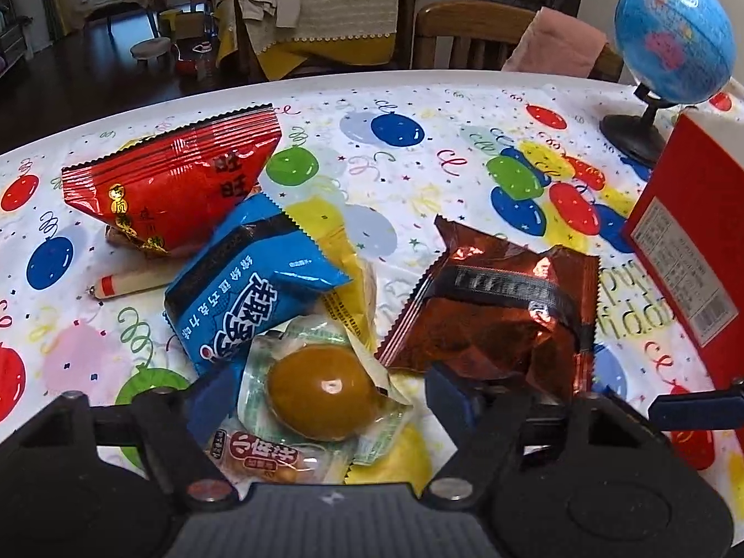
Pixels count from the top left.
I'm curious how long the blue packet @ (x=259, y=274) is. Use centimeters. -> 6.9 cm end to end.
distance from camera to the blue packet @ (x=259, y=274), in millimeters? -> Roughly 156 mm.
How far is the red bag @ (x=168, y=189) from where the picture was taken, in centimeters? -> Around 17.3 cm.
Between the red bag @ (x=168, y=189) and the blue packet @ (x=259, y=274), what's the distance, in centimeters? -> Roughly 6.2 cm.
